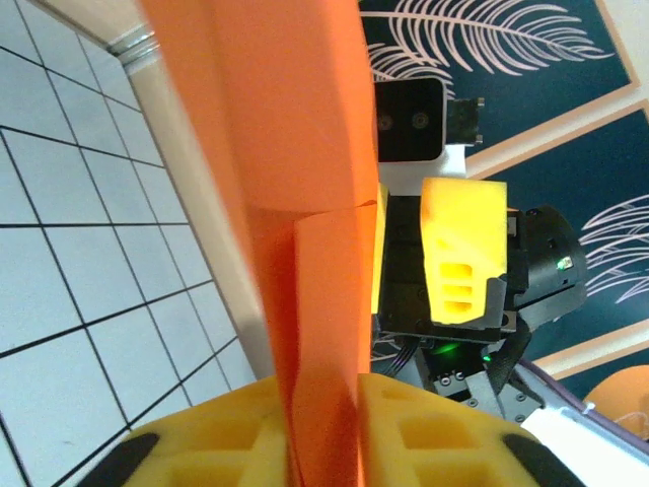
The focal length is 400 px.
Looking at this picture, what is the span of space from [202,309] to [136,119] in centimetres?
32.2

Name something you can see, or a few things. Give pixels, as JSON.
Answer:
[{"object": "paper", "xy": [295, 152]}]

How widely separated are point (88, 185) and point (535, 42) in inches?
26.79

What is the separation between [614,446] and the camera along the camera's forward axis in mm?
293

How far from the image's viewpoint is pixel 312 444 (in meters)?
0.062

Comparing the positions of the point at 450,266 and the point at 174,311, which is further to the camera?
the point at 174,311

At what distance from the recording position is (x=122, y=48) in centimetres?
68.2

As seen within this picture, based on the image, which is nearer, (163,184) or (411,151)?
(411,151)

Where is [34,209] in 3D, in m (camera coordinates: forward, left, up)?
(0.365, 0.265, 0.033)

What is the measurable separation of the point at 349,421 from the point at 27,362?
327 mm

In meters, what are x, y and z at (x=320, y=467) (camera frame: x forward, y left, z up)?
(0.065, 0.000, -0.036)

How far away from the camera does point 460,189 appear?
0.408 ft

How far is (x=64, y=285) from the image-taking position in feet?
1.186

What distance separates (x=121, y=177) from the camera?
52.3cm

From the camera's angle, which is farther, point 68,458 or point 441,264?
point 68,458

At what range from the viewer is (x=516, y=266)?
0.601 ft

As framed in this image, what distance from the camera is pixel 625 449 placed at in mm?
298

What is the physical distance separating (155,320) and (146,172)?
241mm
